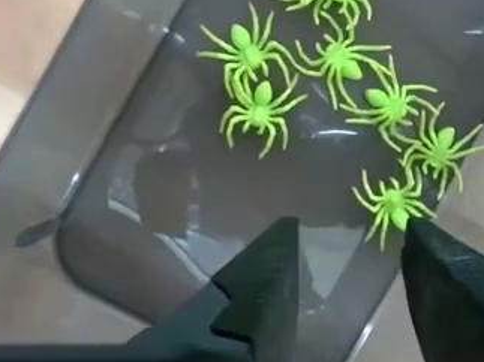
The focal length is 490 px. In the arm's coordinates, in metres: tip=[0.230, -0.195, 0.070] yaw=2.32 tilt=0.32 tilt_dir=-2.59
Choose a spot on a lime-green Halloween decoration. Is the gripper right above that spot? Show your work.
Lime-green Halloween decoration: pixel (394, 204)
Where the gripper would land: (333, 205)
Gap right in the picture ≈ 0.023 m
Gap up in the picture ≈ 0.001 m
Picture right, in the arm's axes = (cos(yaw), sin(yaw)) = (cos(2.32), sin(2.32)) = (-0.681, 0.732)
Picture up, in the arm's axes = (-sin(yaw), cos(yaw)) = (-0.732, -0.681)
Move = gap right × picture right + gap up × picture up = 0.023 × (-0.681, 0.732) + 0.001 × (-0.732, -0.681) = (-0.016, 0.016) m
Goal = tip + move = (0.230, -0.195) + (-0.016, 0.016) = (0.214, -0.179) m
Distance to move = √((-0.016)² + 0.016²) = 0.023 m
Lined up (within 0.02 m)? 0.023 ≥ 0.02, so no
